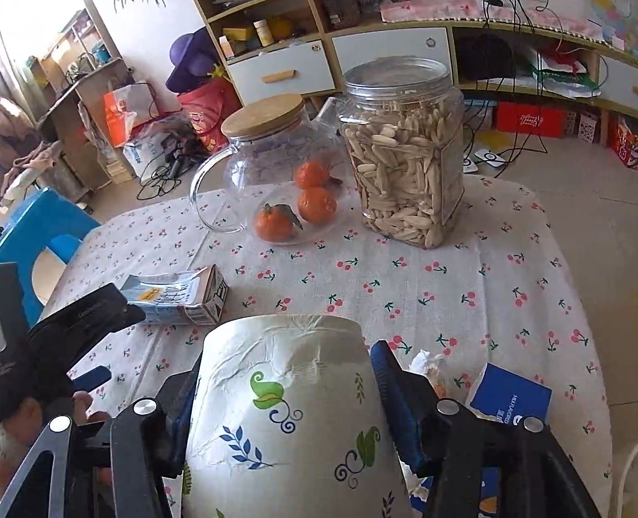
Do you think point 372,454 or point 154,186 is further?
point 154,186

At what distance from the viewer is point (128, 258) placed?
38.9 centimetres

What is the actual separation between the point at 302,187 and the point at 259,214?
52 mm

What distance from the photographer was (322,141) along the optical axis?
28.3 centimetres

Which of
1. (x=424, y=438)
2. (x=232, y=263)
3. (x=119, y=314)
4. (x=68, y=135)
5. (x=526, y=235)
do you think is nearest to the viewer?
(x=424, y=438)

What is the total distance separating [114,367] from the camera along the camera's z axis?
0.867 ft

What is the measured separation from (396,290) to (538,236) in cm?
16.3

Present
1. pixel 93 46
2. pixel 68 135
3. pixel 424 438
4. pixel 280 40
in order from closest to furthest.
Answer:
1. pixel 424 438
2. pixel 280 40
3. pixel 93 46
4. pixel 68 135

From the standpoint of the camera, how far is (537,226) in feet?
0.844

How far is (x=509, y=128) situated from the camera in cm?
87.7

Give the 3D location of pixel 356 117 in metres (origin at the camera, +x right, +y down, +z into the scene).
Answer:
(0.029, -0.108, 0.217)

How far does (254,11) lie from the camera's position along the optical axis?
3.060 feet

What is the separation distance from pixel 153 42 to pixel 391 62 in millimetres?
1563

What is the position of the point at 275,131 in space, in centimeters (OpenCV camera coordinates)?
(-3.8, -11.4, 25.8)

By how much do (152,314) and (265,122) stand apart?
0.209 meters

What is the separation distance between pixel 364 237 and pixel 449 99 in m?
0.154

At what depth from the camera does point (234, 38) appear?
87.1cm

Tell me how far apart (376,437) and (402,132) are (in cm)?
19.5

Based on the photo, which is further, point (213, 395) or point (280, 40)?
point (280, 40)

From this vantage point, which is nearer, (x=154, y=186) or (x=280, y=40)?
(x=280, y=40)

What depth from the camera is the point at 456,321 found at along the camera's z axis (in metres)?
0.218

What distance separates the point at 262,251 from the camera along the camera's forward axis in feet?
1.062

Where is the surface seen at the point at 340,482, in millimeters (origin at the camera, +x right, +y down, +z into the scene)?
(6, 54, 60)
